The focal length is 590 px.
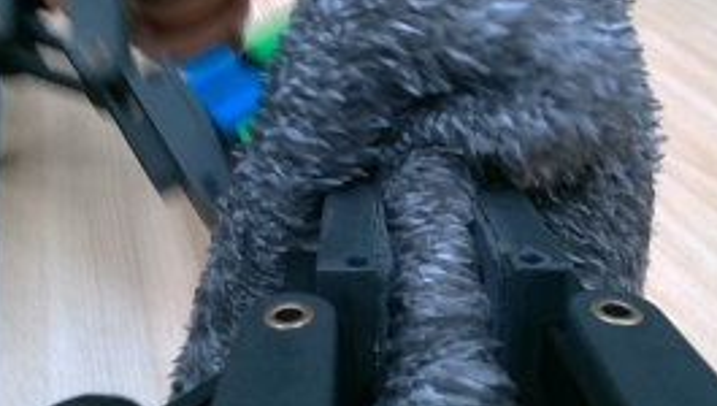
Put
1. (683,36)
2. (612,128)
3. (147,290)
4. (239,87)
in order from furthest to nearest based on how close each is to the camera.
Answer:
(683,36), (147,290), (239,87), (612,128)

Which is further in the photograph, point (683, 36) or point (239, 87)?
point (683, 36)

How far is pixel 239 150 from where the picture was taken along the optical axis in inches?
4.65

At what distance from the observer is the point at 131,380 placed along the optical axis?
0.221 m

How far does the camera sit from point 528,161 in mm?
90

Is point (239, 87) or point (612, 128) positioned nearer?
point (612, 128)

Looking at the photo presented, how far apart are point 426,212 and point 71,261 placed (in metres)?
0.220

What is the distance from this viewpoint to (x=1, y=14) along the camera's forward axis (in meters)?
0.112

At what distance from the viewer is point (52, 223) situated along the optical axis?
0.276 m

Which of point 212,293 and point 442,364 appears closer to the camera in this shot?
point 442,364

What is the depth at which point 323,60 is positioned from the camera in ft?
0.291

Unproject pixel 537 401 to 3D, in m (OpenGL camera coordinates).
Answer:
(0.023, -0.026, -0.077)

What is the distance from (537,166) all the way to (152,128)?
0.075 metres

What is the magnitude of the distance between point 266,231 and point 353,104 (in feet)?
0.080

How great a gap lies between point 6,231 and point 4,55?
0.605 ft

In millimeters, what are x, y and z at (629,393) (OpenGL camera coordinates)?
(26, -18, -57)

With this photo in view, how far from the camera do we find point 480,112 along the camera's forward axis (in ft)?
0.294

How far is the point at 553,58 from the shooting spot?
0.285 ft

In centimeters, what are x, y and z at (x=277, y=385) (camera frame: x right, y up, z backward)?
(-0.8, -1.8, -5.9)

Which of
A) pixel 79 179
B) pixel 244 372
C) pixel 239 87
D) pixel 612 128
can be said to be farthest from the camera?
pixel 79 179

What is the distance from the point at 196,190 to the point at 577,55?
0.068 meters

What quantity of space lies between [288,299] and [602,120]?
2.16 inches

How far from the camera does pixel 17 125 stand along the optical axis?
0.327 meters
